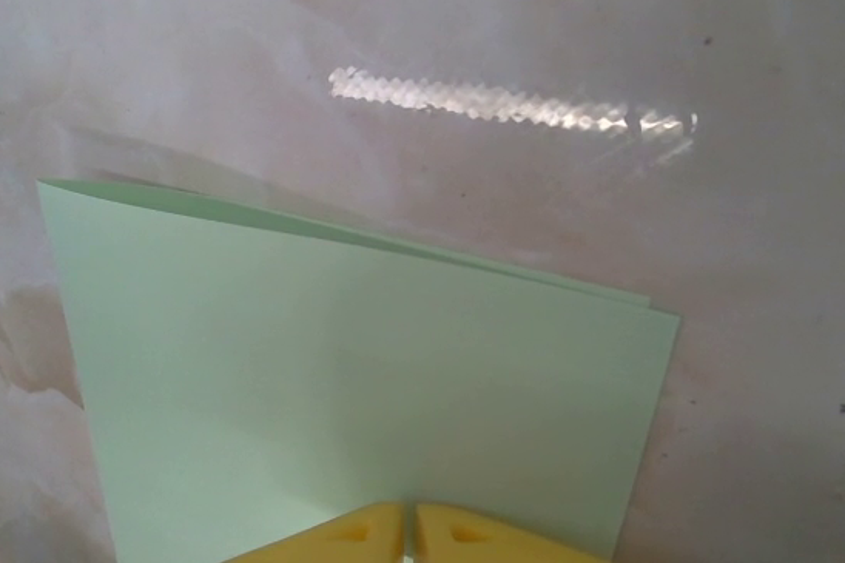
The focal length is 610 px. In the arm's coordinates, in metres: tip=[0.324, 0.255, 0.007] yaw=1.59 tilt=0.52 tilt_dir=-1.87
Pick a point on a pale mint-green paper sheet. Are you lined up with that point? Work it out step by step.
Pale mint-green paper sheet: at (284, 375)
Where the gripper would land: (414, 530)
Gap right in the picture ≈ -0.023 m
Gap up in the picture ≈ 0.021 m
Picture right, in the arm's axes = (cos(yaw), sin(yaw)) = (cos(1.59), sin(1.59)) = (-0.019, 1.000)
Picture up, in the arm's axes = (-sin(yaw), cos(yaw)) = (-1.000, -0.019)
Move = gap right * picture right + gap up * picture up = -0.023 * (-0.019, 1.000) + 0.021 * (-1.000, -0.019) = (-0.021, -0.023) m
Target = tip + move = (0.324, 0.255) + (-0.021, -0.023) = (0.303, 0.232) m
Distance to move = sqrt((-0.021)^2 + (-0.023)^2) = 0.031 m
Lined up (within 0.02 m)? 0.031 >= 0.02, so no
